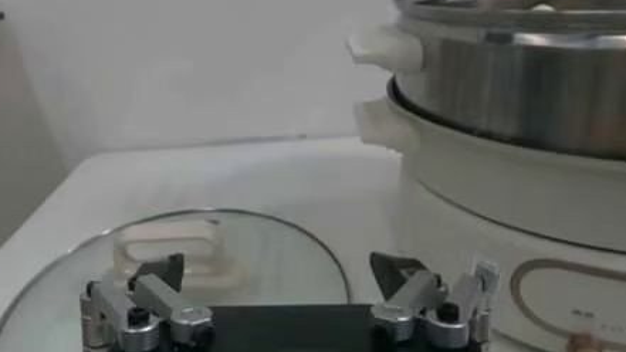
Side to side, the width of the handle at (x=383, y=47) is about 5.0cm.
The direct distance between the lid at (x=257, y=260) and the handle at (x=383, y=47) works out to 21.8cm.
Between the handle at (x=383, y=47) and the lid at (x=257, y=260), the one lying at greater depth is the lid.
